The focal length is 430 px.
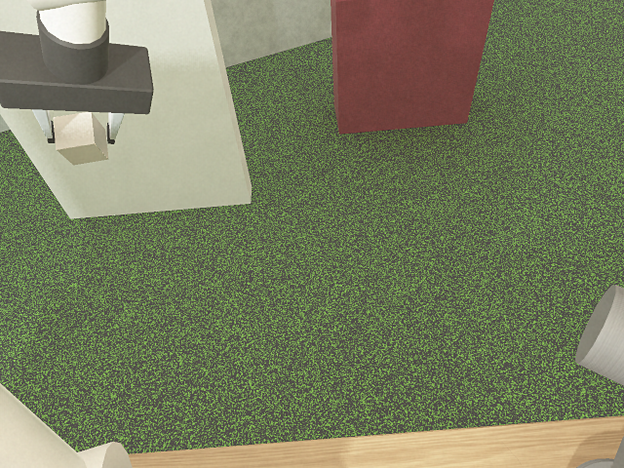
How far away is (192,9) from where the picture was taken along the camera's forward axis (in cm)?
141.7

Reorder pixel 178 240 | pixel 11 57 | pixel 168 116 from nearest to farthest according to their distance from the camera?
1. pixel 11 57
2. pixel 168 116
3. pixel 178 240

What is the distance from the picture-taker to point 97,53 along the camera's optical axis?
41.2 centimetres

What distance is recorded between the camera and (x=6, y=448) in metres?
0.244

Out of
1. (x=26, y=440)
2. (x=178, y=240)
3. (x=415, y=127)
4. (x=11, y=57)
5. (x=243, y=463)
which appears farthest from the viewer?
(x=415, y=127)

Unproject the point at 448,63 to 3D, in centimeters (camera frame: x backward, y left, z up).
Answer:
(-213.1, -67.5, 83.8)

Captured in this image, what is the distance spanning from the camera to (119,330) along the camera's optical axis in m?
1.623

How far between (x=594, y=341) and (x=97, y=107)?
0.576 meters

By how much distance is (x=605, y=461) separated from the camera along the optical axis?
44.0cm

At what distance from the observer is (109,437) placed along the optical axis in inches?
53.34

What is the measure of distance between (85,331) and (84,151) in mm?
1284

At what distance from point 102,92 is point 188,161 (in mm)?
1440

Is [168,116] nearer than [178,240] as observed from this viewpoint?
Yes

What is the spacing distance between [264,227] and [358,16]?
1040 millimetres

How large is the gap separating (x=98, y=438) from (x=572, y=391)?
1492 millimetres

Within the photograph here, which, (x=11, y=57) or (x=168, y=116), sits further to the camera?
(x=168, y=116)

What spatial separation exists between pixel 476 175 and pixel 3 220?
2295mm

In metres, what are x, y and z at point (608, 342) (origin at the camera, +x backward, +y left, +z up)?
(-0.419, -0.287, -0.105)

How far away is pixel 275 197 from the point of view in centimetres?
207.5

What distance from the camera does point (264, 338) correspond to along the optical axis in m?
1.556

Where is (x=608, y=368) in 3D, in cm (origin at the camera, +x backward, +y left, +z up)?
(-42.7, -29.3, -13.2)

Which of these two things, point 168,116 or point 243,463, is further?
point 168,116

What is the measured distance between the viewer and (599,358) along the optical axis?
42.8 cm
